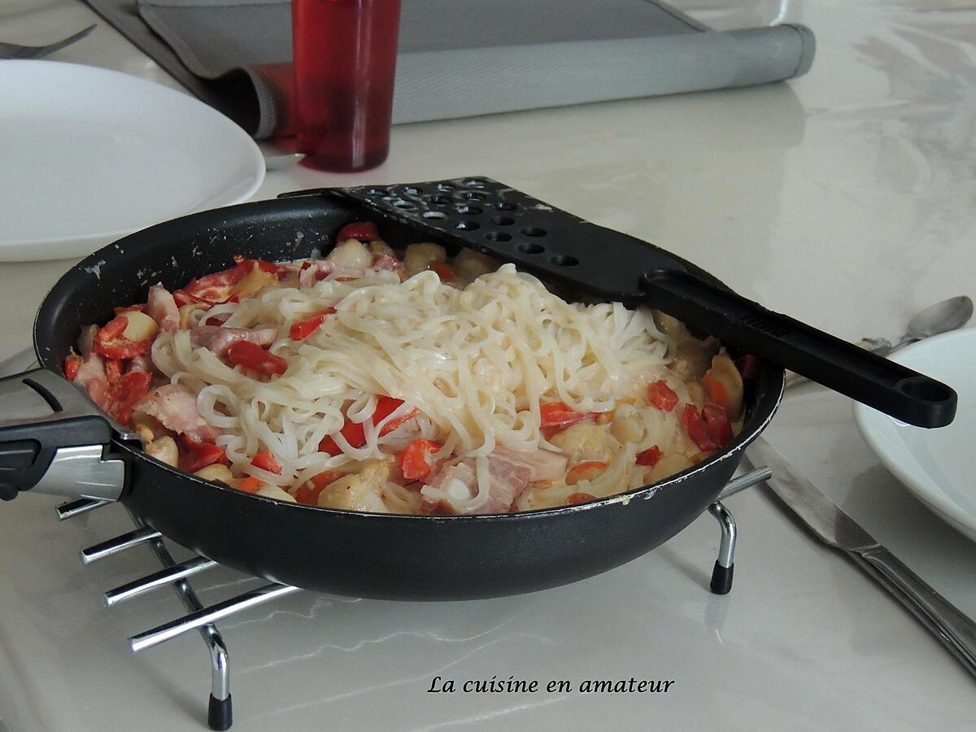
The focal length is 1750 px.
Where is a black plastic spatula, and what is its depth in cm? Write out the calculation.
Position in the image: (651, 284)
Edges: (328, 191), (953, 411)
Apparent size = √((953 − 328)² + (411 − 191)²) = 663 px
Real size ≈ 26.1 cm
Distance = focal length × real size / apparent size = 1750 × 26.1 / 663 = 68.9 cm
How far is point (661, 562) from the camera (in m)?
0.663
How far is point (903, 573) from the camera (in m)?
0.656
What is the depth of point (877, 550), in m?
0.669
